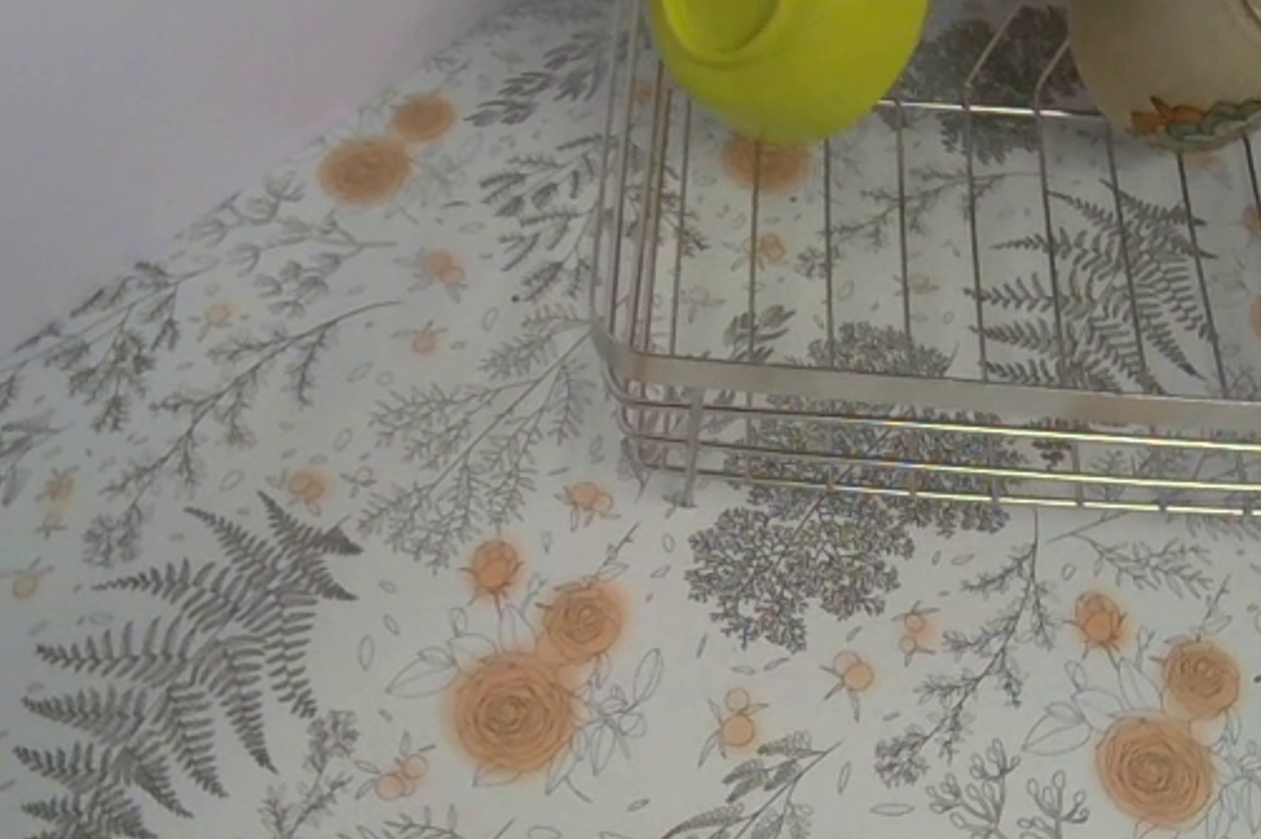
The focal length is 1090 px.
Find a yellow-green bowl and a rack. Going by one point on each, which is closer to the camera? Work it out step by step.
Yellow-green bowl: pixel (790, 38), depth ≈ 39.4 cm
Rack: pixel (980, 305), depth ≈ 45.6 cm
Depths: 39.4 < 45.6
Answer: yellow-green bowl
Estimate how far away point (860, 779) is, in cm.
36.8
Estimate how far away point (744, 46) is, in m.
0.399
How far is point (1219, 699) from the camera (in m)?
0.380
